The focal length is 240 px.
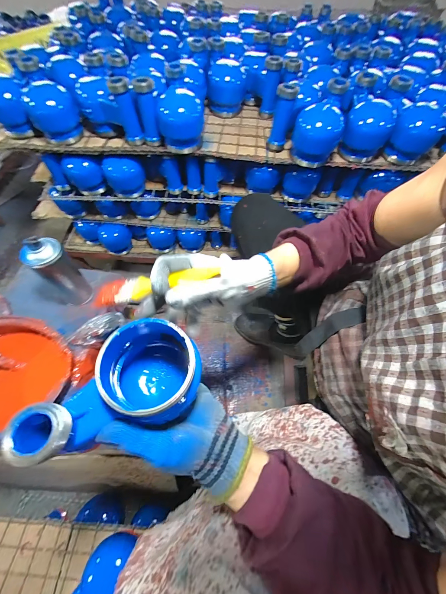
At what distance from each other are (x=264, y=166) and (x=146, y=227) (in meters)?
0.405

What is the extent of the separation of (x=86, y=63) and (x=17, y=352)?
0.639 meters

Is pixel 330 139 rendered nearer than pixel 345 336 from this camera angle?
No

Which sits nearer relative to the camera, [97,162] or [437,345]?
[437,345]

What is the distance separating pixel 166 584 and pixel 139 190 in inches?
28.18

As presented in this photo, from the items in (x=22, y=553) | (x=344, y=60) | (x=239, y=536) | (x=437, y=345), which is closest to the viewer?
(x=437, y=345)

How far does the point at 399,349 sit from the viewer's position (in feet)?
0.855

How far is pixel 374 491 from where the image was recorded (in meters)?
0.308

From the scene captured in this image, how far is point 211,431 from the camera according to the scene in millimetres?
248

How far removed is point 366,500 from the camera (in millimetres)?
309

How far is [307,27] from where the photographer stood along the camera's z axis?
706 millimetres

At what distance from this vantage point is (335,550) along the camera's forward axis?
0.734 feet

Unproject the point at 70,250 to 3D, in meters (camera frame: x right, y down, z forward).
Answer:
(-0.528, -0.160, 0.830)

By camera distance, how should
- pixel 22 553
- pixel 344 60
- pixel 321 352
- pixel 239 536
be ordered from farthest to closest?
1. pixel 344 60
2. pixel 22 553
3. pixel 321 352
4. pixel 239 536

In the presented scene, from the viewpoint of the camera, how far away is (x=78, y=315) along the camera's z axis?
546 millimetres

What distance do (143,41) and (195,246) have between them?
53.2 centimetres

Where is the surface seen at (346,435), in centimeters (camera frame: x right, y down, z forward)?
(18.3, 20.7, 35.6)

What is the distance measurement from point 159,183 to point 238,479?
2.279ft

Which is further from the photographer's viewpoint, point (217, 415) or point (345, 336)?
point (345, 336)

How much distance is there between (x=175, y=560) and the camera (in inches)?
9.85

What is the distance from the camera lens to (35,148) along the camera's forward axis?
54.3 centimetres

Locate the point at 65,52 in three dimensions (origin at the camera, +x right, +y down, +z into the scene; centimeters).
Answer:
(-37.7, -58.5, 57.4)

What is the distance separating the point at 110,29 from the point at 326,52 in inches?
23.53
